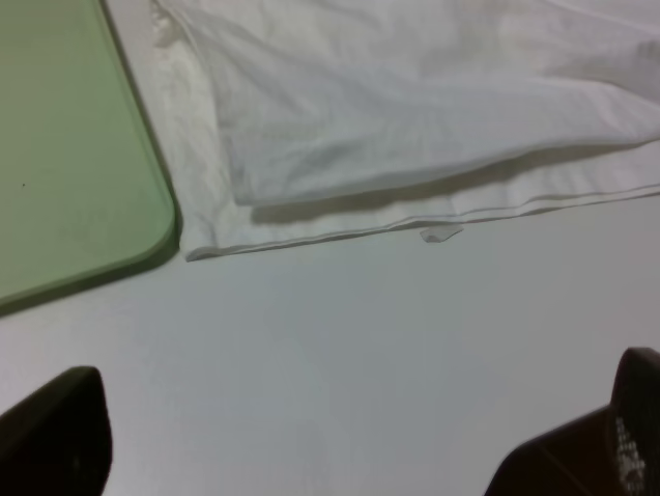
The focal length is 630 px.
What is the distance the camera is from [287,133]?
41.6 cm

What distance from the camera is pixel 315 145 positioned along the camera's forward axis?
41.7 centimetres

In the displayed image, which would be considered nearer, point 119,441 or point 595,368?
point 119,441

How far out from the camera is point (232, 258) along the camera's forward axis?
0.41 meters

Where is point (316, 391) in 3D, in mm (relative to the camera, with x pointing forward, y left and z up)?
(366, 8, -84)

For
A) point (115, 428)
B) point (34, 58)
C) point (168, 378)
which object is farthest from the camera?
point (34, 58)

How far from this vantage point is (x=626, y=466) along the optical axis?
0.09 m

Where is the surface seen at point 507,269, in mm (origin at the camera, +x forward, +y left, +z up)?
(412, -116, -14)

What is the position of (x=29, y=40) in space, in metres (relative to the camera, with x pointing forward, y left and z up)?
(0.488, 0.230, 0.158)

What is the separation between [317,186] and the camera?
42.8 centimetres

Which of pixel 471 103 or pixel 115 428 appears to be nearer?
pixel 115 428

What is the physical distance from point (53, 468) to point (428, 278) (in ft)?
1.09

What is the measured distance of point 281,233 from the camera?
0.42 meters

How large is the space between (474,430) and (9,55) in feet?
1.39

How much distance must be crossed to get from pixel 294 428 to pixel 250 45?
0.30m

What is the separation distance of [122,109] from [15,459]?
41.6 cm

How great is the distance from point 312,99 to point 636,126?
0.850 ft

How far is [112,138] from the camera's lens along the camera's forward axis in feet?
1.47

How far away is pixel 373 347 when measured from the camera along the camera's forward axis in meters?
0.38

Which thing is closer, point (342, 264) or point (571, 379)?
point (571, 379)

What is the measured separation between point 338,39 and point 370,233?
18.3 centimetres

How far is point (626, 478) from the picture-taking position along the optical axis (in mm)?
94

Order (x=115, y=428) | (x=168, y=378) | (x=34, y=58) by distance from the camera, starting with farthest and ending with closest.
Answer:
1. (x=34, y=58)
2. (x=168, y=378)
3. (x=115, y=428)
